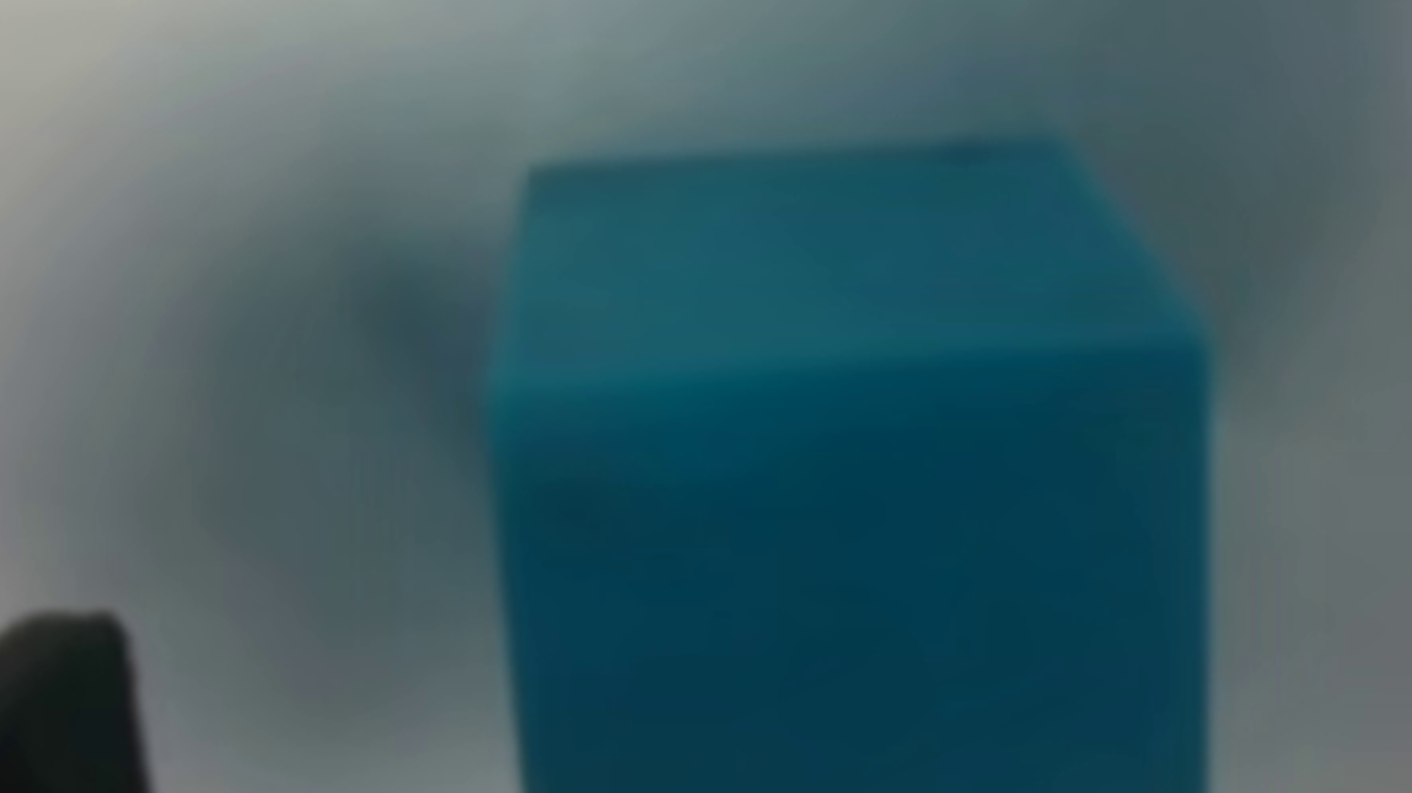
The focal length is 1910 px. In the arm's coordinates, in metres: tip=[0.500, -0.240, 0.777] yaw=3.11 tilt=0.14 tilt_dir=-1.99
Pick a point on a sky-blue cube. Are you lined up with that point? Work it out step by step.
Sky-blue cube: at (849, 549)
Going straight down, the gripper lands at: (801, 702)
Gap right in the picture ≈ 0.001 m
Gap up in the picture ≈ 0.016 m
Picture right, in the arm's axes = (cos(yaw), sin(yaw)) = (cos(3.11), sin(3.11)) = (-1.000, 0.032)
Picture up, in the arm's axes = (-sin(yaw), cos(yaw)) = (-0.032, -1.000)
Move = gap right * picture right + gap up * picture up = 0.001 * (-1.000, 0.032) + 0.016 * (-0.032, -1.000) = (-0.002, -0.016) m
Goal = tip + move = (0.500, -0.240) + (-0.002, -0.016) = (0.498, -0.256) m
Distance to move = sqrt((-0.002)^2 + (-0.016)^2) = 0.016 m
Lined up (within 0.02 m)? 0.016 < 0.02, so yes
